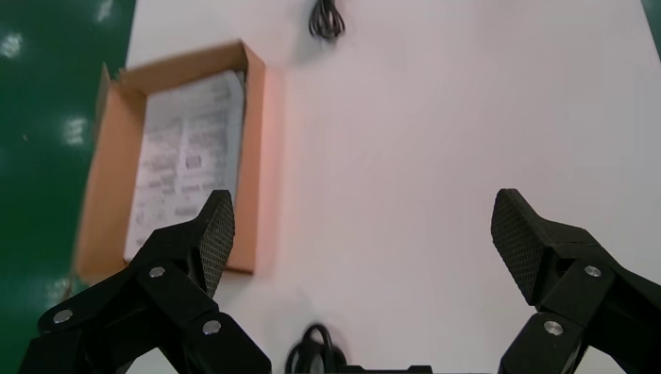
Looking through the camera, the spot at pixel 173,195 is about 47.8 cm away.
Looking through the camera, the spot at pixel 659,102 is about 32.5 cm away.
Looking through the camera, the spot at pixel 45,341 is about 8.7 cm away.
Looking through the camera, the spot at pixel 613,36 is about 35.1 cm away.
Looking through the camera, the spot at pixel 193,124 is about 49.6 cm away.
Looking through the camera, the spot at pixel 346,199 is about 40.2 cm away.
